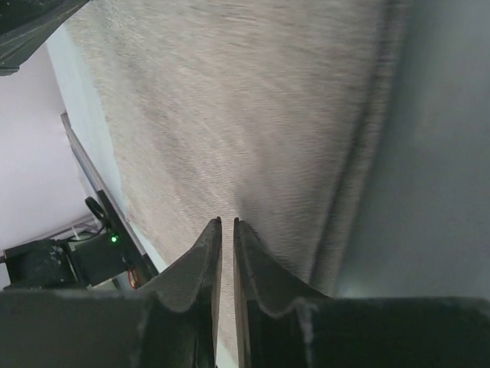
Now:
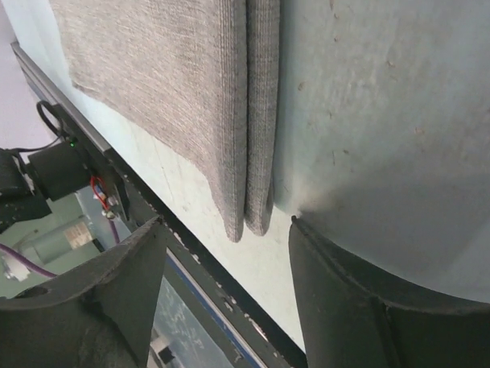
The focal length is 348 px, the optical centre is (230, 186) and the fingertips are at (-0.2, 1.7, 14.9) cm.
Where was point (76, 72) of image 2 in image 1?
[132, 213]
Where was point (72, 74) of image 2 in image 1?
[128, 213]
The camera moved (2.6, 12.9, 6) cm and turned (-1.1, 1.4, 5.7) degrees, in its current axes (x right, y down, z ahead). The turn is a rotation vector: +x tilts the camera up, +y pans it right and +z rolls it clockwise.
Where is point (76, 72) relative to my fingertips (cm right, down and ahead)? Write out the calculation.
In image 1: (132, 213)
Lens distortion: small
Corrected for the turn = (132, 213) rotated by (1.1, -1.4, -5.7) degrees = (126, 217)
Shift in y = 217 - 72 = 145 px
Pixels from centre = 217 - 186 = 31 px
Depth = (focal length × move down - pixels from centre × move ahead) / shift = (348 × 12.9 - 31 × 6) / 145 = (4489.2 - 186) / 145 = 4303.2 / 145 = 29.7 cm
Right of the camera ≈ -13.3 cm
Down from the camera ≈ -9.8 cm
From the fingertips = (right, down, depth) - fingertips = (-13.3, -9.8, 29.7) - (-0.2, 1.7, 14.9) = (-13.1, -11.5, 14.8) cm
Would the fingertips close on that exact spot? no
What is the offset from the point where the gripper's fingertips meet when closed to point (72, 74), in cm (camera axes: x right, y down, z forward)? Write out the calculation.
In image 1: (128, 213)
Lens distortion: small
Corrected for the turn = (128, 213) rotated by (1.1, -1.4, -5.7) degrees = (122, 217)
Shift in y = 217 - 74 = 143 px
Pixels from centre = 217 - 186 = 31 px
Depth = (focal length × move down - pixels from centre × move ahead) / shift = (348 × 12.9 - 31 × 6) / 143 = (4489.2 - 186) / 143 = 4303.2 / 143 = 30.1 cm
Right of the camera = (x - centre x) × depth / focal length = (72 - 230) × 30.1 / 348 = -13.7 cm
Down from the camera = (y - centre y) × depth / focal length = (74 - 186) × 30.1 / 348 = -9.7 cm
From the fingertips = (right, down, depth) - fingertips = (-13.7, -9.7, 30.1) - (-0.2, 1.7, 14.9) = (-13.5, -11.4, 15.2) cm
Would the fingertips close on that exact spot? no
